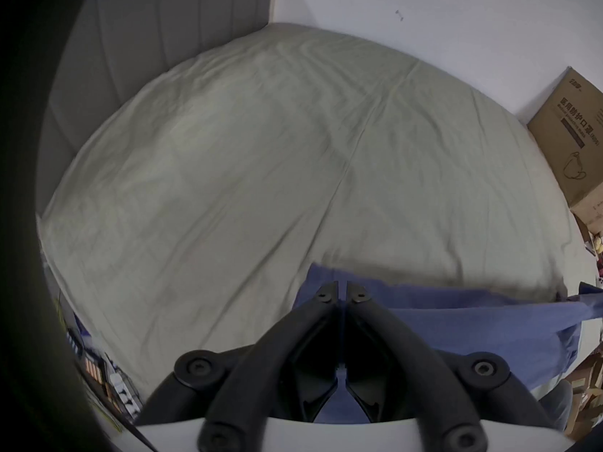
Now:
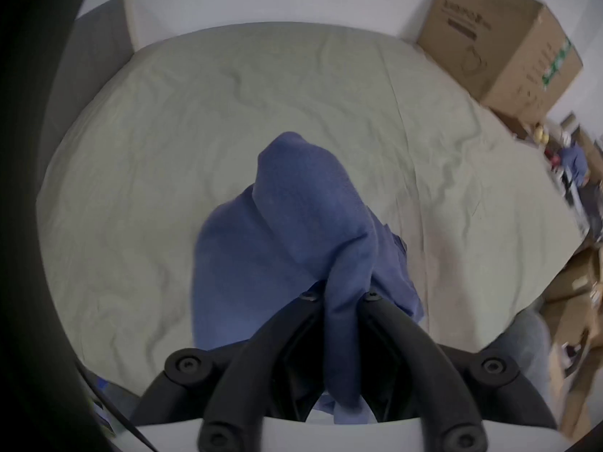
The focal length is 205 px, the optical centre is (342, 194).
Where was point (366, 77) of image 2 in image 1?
[517, 167]
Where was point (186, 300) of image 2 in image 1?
hidden
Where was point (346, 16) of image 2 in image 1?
[483, 83]
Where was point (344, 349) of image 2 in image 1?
moved
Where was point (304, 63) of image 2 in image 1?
[479, 134]
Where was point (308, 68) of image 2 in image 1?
[484, 142]
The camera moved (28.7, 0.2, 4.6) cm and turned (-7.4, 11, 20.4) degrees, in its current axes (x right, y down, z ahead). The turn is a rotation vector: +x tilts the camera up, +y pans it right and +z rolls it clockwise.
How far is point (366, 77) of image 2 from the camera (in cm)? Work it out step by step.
Match in image 1: (517, 167)
Lens distortion: too large to triangulate
Depth ≈ 46.3 cm
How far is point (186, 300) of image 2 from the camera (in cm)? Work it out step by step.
Match in image 1: hidden, so can't triangulate
Depth ≈ 16.0 cm
